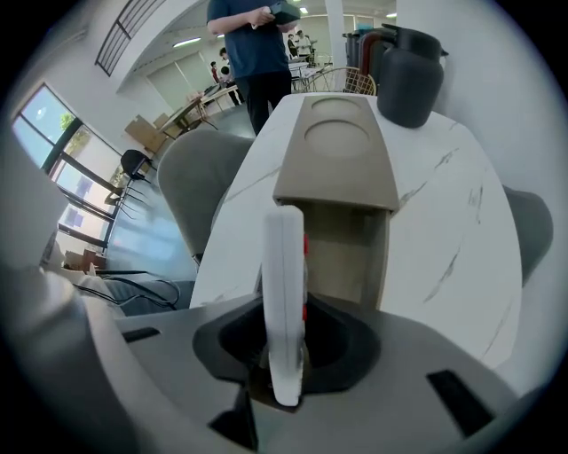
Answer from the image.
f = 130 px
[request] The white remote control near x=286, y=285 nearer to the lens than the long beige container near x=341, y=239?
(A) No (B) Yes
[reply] (B)
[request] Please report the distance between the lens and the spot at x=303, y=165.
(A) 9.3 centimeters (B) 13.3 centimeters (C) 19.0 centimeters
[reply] (B)
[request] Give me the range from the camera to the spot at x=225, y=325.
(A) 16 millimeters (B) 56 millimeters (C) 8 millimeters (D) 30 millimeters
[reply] (B)
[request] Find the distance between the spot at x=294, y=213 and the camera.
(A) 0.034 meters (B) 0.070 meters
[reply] (B)
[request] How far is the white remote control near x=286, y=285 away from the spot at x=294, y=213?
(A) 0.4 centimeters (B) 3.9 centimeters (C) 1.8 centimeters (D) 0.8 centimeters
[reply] (B)
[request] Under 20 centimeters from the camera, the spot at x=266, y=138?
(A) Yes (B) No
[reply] (B)
